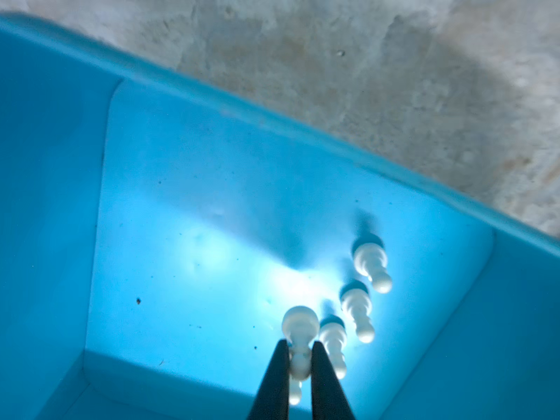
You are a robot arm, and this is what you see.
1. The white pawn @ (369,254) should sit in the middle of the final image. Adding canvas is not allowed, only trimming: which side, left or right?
left
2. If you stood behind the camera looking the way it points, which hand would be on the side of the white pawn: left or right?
right
